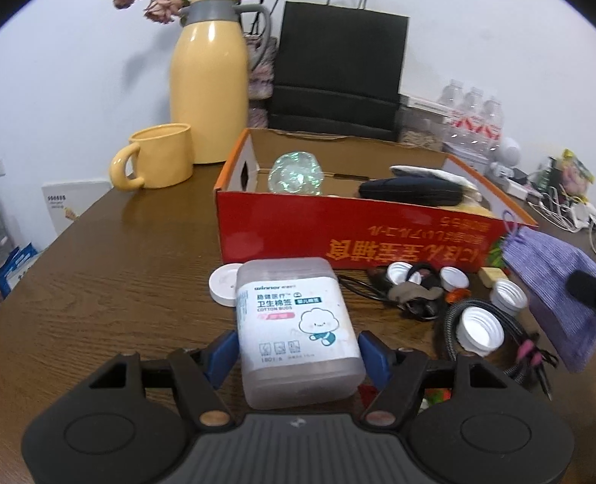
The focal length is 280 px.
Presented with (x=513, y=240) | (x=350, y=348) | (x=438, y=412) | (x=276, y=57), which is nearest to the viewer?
(x=438, y=412)

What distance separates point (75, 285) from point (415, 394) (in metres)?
0.273

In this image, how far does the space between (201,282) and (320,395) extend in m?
0.138

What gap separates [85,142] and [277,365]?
3.218 feet

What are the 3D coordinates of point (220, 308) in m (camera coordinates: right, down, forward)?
(-0.057, 0.048, 0.197)

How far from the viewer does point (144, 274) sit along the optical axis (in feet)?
0.720

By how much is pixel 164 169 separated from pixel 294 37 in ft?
1.221

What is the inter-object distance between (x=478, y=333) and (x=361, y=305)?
97mm

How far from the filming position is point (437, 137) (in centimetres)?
53.1

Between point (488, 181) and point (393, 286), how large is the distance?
0.793 feet

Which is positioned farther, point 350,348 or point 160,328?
point 160,328

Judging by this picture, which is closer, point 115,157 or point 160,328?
point 160,328

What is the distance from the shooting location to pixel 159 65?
0.574 meters

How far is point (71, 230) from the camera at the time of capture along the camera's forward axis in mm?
270

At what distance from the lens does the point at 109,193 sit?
0.352 meters

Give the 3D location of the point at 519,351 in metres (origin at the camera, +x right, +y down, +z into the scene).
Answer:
(0.175, 0.081, 0.158)

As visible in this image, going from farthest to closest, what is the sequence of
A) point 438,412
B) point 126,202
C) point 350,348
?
point 126,202 → point 350,348 → point 438,412

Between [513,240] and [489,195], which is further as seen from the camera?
[489,195]

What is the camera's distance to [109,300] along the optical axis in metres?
0.191

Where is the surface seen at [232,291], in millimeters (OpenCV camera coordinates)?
(-48, 36, 200)

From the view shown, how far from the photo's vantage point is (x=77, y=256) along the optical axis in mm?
231

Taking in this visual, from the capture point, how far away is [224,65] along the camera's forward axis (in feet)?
1.200

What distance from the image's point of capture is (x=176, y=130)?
389mm
